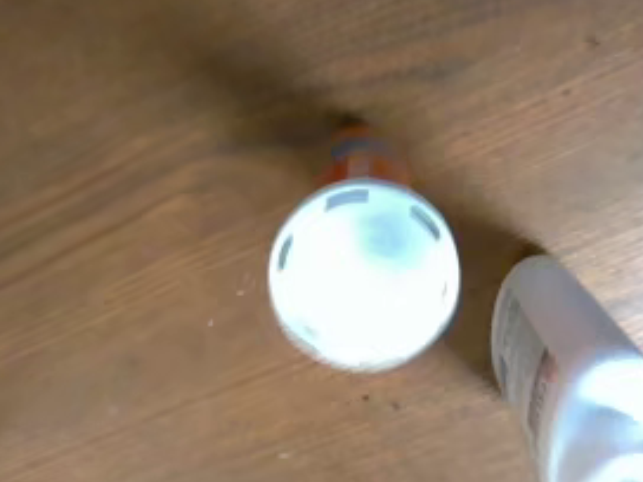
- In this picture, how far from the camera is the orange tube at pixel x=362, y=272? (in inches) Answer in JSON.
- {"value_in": 5.4}
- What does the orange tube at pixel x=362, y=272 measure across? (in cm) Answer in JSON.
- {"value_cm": 3.4}
